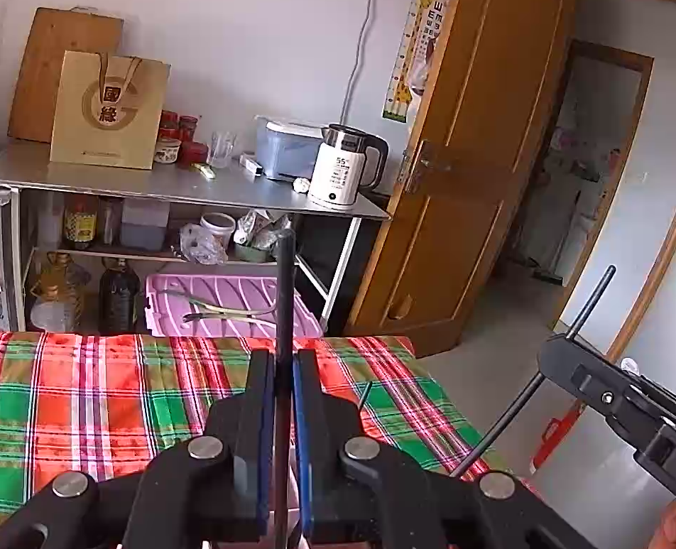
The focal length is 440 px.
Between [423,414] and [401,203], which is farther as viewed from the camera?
[401,203]

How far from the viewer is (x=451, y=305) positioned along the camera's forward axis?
1992 mm

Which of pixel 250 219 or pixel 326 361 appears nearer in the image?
pixel 326 361

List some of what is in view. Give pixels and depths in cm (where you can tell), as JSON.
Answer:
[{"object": "wooden door", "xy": [476, 121], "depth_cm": 144.9}, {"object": "thin dark utensil", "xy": [285, 292]}, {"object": "steel shelf", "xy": [178, 182], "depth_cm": 114.9}, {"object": "purple tray", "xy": [197, 328]}, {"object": "kettle", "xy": [349, 167], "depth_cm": 125.5}, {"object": "plaid tablecloth", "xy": [22, 427], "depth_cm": 35.9}]

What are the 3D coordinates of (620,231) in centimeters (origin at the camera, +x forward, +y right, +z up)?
(244.2, 188.2, 25.0)

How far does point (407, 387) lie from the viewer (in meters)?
0.663

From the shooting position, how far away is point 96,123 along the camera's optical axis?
101.5 cm

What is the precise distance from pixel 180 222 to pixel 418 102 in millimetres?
961

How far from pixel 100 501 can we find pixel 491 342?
259.2 cm

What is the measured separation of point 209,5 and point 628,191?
2.645 meters

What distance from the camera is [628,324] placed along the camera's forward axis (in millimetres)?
1367

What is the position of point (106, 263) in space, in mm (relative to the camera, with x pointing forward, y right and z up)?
(1390, -813, 30)

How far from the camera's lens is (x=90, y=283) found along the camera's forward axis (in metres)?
1.409

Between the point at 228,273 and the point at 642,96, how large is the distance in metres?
2.758

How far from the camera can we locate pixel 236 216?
62.22 inches

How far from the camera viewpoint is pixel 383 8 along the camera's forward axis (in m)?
1.501

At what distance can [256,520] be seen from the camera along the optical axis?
0.226 feet

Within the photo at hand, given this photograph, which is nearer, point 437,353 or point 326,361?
point 326,361
